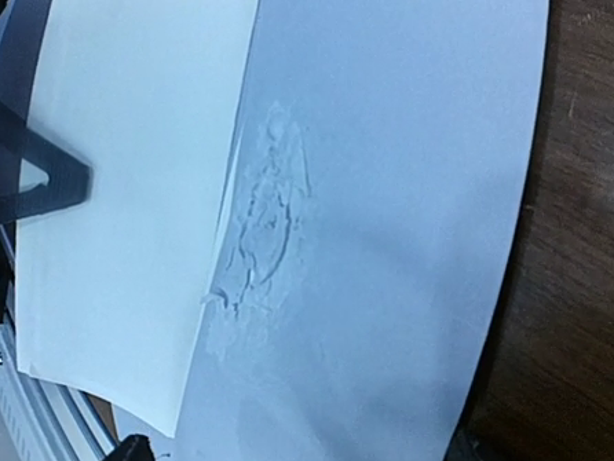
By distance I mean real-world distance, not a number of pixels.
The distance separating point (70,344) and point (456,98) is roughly 6.5 in.
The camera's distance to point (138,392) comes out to 6.5 in.
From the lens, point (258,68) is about 5.5 in away.
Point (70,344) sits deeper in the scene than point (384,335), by 2.3 in.
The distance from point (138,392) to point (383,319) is 4.2 in.
